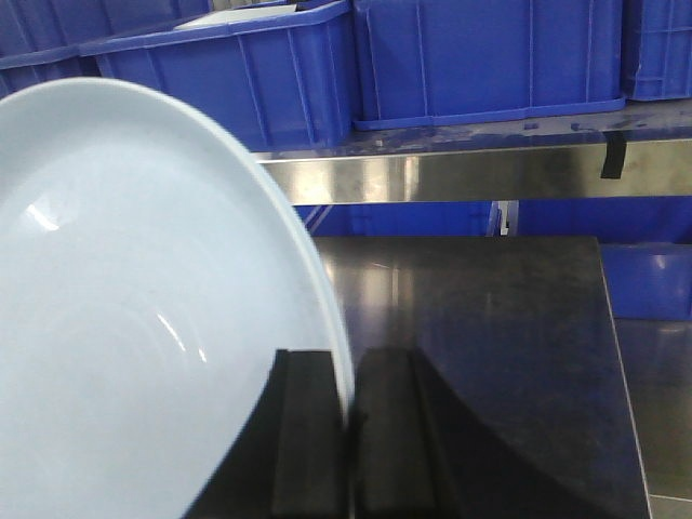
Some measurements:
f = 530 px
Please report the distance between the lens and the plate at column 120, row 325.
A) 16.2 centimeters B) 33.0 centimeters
A
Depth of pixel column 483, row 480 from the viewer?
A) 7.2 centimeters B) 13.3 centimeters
A
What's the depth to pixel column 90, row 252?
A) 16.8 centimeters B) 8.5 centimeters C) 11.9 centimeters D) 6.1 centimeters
A
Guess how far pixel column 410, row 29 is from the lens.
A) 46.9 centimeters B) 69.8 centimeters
B
